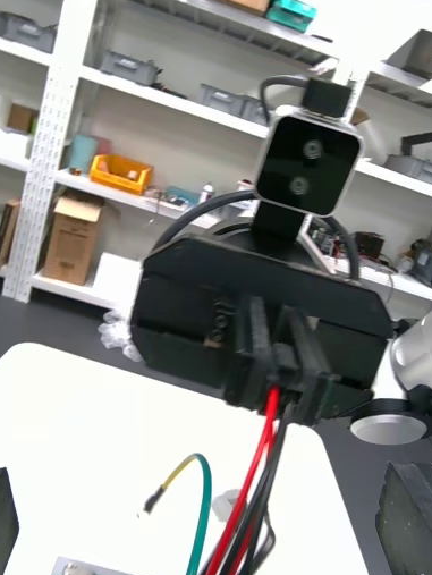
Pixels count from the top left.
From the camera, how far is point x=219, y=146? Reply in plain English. By my estimate, point x=219, y=146 is 2.82m from the camera.
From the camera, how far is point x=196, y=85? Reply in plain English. By my estimate, point x=196, y=85 is 2.70m from the camera.
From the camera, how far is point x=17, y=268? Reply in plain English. By my estimate, point x=17, y=268 is 2.56m from the camera.
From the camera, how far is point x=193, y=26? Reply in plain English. By my estimate, point x=193, y=26 is 2.60m from the camera.
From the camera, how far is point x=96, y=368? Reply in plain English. By my estimate, point x=96, y=368 is 1.02m from the camera.
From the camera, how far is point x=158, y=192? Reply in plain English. By my estimate, point x=158, y=192 is 2.74m from the camera.
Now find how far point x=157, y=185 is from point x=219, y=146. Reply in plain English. The estimated distance from point x=157, y=185 to point x=219, y=146 is 0.47m.
